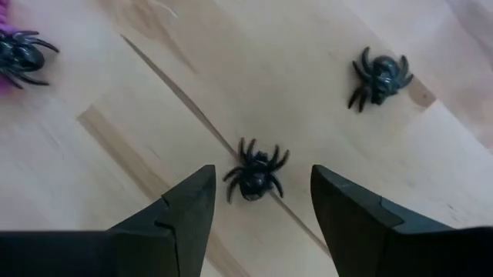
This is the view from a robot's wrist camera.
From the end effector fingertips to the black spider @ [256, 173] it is 1 centimetre.
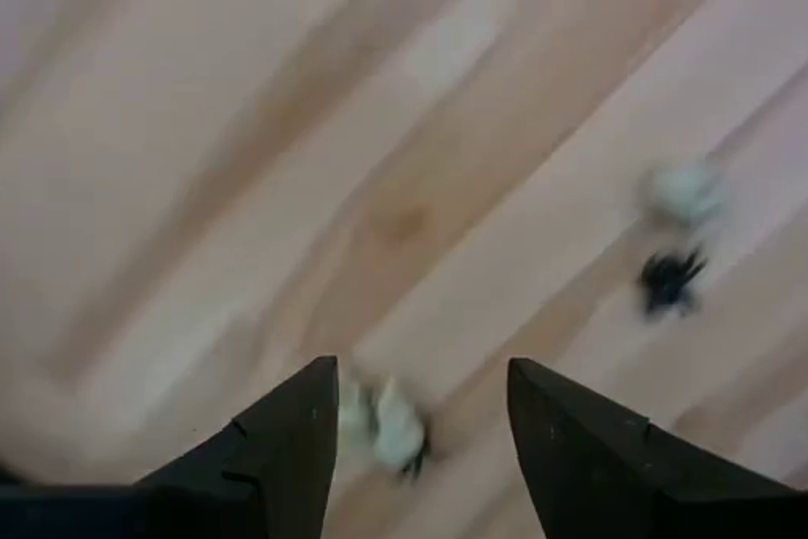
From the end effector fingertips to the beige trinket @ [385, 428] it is 10 centimetres.
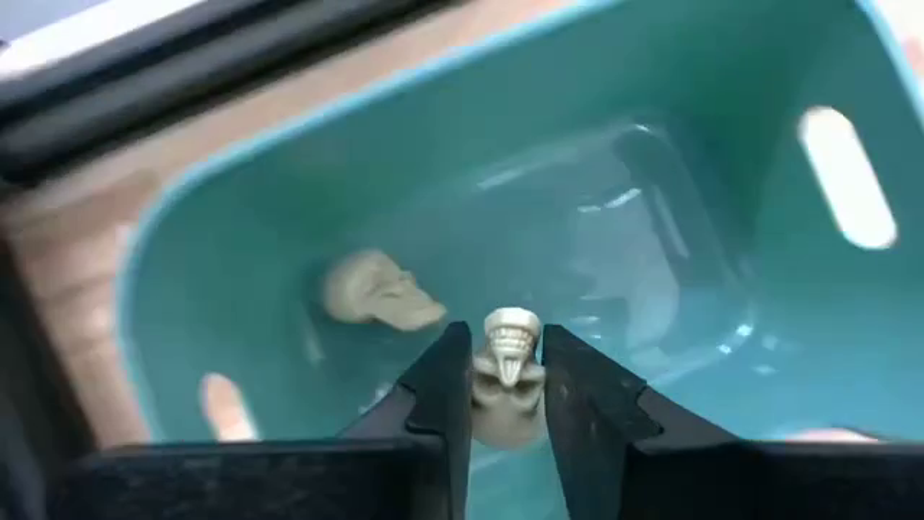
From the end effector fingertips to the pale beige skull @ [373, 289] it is 4 centimetres.
